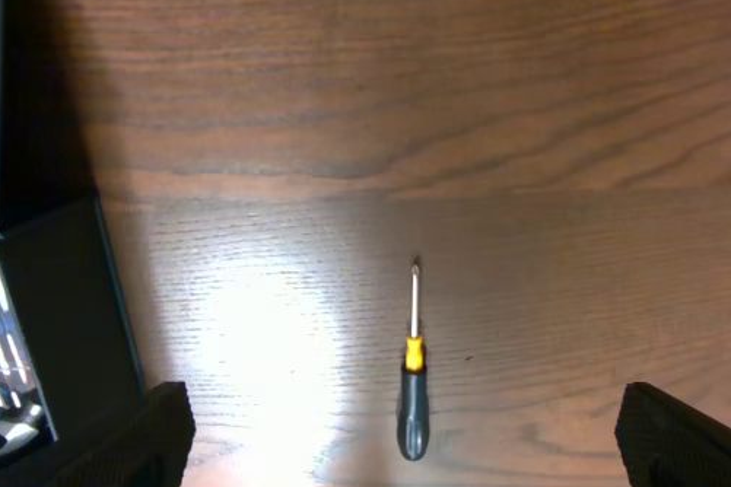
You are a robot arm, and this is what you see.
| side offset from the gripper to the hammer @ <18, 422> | 23.7 centimetres left |
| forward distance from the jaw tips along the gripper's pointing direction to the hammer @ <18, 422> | 14.5 centimetres |
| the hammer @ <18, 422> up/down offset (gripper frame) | 14.7 centimetres down |
